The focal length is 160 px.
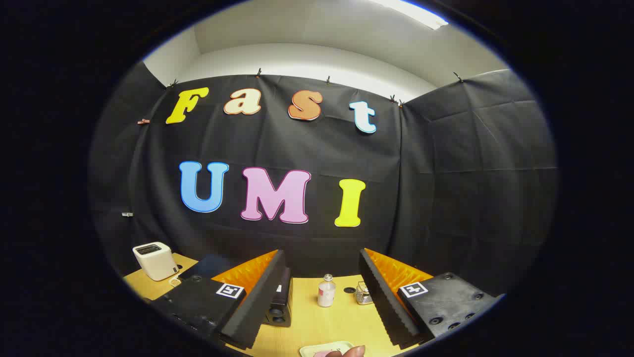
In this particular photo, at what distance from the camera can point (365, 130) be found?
1.001m

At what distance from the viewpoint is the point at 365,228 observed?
3.039ft

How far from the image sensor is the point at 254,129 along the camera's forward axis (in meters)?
0.808

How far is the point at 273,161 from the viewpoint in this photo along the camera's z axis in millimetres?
824

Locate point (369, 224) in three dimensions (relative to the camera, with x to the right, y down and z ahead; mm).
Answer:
(297, 280, 937)

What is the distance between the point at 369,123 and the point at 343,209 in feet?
2.281

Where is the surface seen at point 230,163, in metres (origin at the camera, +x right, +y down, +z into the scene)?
(-0.480, -0.128, 0.759)

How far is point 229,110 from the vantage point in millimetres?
776

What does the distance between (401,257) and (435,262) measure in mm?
255

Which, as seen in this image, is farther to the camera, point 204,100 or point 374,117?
point 374,117

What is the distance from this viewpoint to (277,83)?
855 mm

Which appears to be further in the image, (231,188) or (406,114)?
(406,114)

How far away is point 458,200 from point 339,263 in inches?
31.83

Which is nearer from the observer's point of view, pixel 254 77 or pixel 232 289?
pixel 232 289

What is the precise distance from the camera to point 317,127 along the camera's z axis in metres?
0.910

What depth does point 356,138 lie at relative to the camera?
974mm

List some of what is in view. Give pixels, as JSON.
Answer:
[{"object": "tray", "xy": [317, 348]}, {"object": "bench", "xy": [317, 322]}, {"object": "food", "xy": [346, 352]}, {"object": "oven", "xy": [278, 302]}]

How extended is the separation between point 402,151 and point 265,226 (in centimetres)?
106.2
